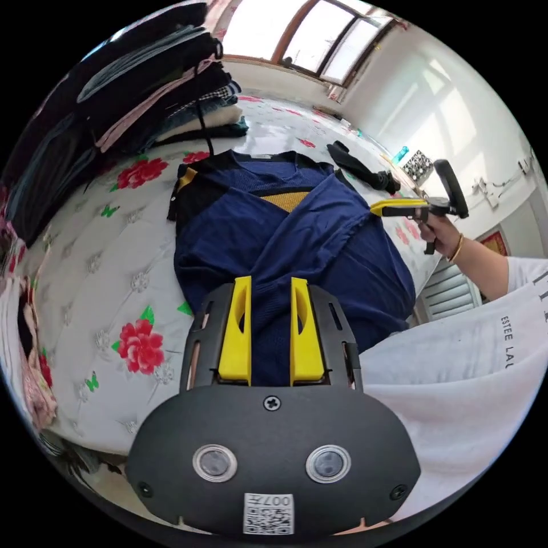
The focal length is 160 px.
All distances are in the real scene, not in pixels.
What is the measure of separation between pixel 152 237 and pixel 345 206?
57.7 cm

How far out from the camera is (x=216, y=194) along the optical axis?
36.3cm

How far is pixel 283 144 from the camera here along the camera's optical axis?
61.4 cm

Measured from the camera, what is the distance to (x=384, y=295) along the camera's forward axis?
0.39 m

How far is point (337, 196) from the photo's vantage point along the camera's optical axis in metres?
0.50

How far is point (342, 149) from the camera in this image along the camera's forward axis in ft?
2.58

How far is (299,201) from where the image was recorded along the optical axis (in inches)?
17.25

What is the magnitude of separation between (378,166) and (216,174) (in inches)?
54.76

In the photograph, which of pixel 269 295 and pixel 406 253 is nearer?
pixel 269 295

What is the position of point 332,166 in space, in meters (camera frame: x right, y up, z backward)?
(0.246, 0.493, -0.577)

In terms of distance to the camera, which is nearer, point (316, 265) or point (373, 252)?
point (316, 265)

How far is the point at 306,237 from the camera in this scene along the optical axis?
14.97 inches

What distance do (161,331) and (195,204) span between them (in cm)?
29.1

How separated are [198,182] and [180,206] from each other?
0.09m

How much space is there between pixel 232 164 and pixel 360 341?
24.72 inches

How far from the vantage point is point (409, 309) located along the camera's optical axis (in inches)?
17.06

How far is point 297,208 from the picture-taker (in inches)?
15.96

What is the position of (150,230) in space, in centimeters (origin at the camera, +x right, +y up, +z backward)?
(-28.8, 11.0, -29.2)

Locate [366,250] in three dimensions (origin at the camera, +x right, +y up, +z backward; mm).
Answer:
(270, 85, -435)

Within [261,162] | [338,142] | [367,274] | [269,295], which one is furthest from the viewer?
[338,142]

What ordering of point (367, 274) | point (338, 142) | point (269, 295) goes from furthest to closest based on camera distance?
point (338, 142), point (367, 274), point (269, 295)

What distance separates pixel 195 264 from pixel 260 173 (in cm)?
36.5

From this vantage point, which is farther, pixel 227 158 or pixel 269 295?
pixel 227 158
